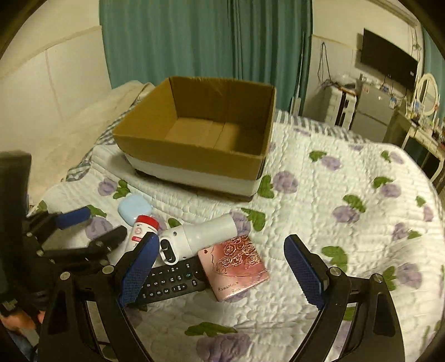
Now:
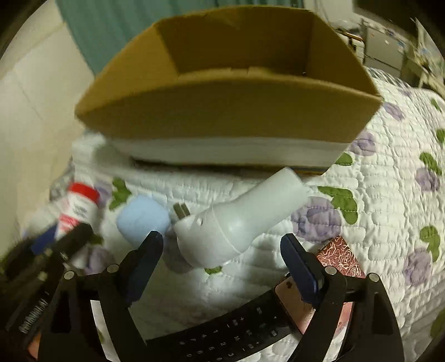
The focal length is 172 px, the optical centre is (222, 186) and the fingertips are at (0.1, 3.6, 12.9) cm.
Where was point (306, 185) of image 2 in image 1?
[234, 206]
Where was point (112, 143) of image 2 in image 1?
[124, 155]
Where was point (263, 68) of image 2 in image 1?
[234, 125]
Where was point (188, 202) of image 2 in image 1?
[164, 203]
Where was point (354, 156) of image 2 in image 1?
[276, 193]
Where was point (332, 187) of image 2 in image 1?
[252, 209]
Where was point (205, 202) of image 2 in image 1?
[173, 204]
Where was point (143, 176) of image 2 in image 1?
[140, 183]
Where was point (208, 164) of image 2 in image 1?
[181, 183]
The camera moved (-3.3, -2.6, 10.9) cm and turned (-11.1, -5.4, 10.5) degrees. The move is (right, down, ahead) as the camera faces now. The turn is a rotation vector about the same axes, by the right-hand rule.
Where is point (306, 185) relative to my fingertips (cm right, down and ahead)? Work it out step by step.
Match in image 1: (234, 206)
Lens distortion: too large to triangulate
Depth ≈ 14.1 cm
Right of the camera ≈ 7.5 cm
Down from the camera ≈ -0.1 cm
Offset = (right, down, depth) - fingertips = (7.5, -0.1, 14.1) - (0.1, 3.6, 12.9) = (7.4, -3.7, 1.2) cm
Would closing now pinch that exact spot? no
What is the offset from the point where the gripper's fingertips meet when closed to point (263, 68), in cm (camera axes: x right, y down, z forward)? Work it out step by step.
Match in image 1: (234, 125)
Lens distortion: too large to triangulate
Depth ≈ 20.7 cm
Right of the camera ≈ 6.2 cm
Down from the camera ≈ -17.7 cm
Offset = (right, down, depth) - fingertips = (6.2, -17.7, 20.7) - (0.1, 3.6, 12.9) = (6.1, -21.3, 7.8) cm
Would closing now pinch that exact spot? no
